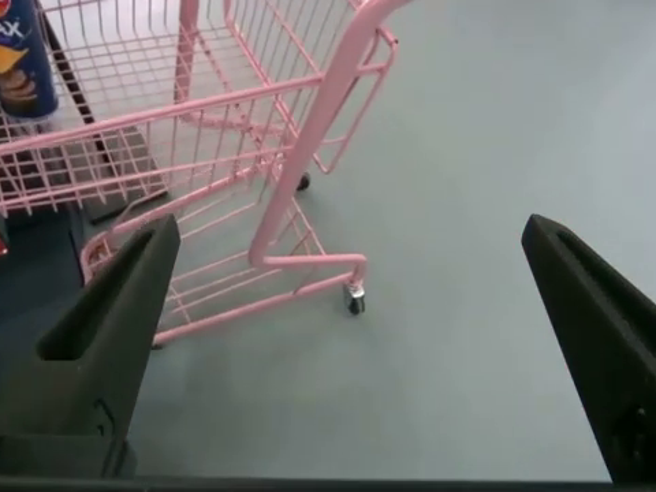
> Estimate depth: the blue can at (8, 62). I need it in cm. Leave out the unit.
48.6
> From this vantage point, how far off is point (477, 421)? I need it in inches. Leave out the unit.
41.7
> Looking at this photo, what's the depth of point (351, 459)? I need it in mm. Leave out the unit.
982
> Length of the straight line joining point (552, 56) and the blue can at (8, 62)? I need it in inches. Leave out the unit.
72.9
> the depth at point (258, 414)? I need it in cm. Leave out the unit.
99.8
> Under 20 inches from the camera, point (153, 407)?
No.
